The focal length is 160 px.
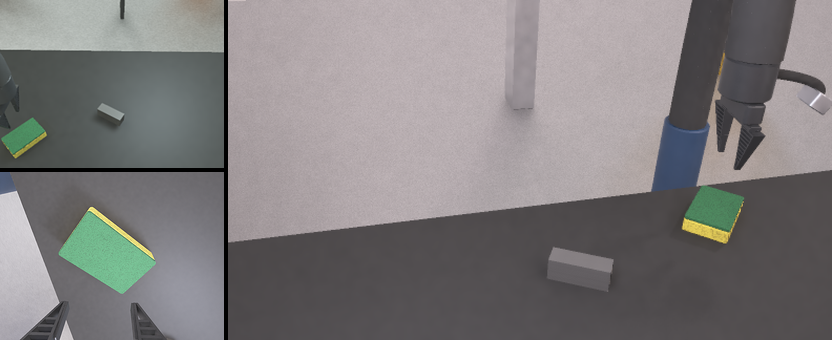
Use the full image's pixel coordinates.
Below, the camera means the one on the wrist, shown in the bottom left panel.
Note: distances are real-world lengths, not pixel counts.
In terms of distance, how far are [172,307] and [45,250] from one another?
22.4 cm

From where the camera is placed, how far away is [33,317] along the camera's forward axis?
139.7cm

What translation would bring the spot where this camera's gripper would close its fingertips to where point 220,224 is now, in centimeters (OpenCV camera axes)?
(14.5, -7.8, 7.5)

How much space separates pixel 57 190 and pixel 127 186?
80mm

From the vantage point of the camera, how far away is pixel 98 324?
0.956 feet

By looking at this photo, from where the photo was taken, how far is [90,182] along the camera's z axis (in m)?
0.175

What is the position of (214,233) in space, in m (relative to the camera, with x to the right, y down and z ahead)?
(0.133, -0.029, 0.201)

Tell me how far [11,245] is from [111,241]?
1105 millimetres

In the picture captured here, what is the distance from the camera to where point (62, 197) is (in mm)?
183

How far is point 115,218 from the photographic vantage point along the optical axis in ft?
0.636

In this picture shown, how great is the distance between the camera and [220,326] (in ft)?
0.948

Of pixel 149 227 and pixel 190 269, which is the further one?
pixel 190 269

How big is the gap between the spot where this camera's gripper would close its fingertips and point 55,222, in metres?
0.128

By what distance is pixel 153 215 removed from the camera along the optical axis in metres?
0.191

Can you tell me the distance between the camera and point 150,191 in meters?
0.178

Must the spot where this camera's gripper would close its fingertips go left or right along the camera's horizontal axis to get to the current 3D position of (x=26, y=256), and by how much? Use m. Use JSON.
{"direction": "left", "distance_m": 0.589}

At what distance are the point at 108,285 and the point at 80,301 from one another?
8.1cm

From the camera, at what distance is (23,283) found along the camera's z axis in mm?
1207

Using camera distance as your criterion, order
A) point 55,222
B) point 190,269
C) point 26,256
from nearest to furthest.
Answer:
1. point 55,222
2. point 190,269
3. point 26,256

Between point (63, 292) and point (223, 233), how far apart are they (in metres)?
0.247

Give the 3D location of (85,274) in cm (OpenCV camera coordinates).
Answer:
(-4.0, 2.7, 23.6)

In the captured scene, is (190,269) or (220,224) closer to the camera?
(220,224)

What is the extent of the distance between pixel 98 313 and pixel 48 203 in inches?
7.72

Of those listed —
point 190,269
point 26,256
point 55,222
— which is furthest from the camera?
point 26,256

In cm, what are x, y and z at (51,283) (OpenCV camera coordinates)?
(-46.6, 21.5, 120.4)
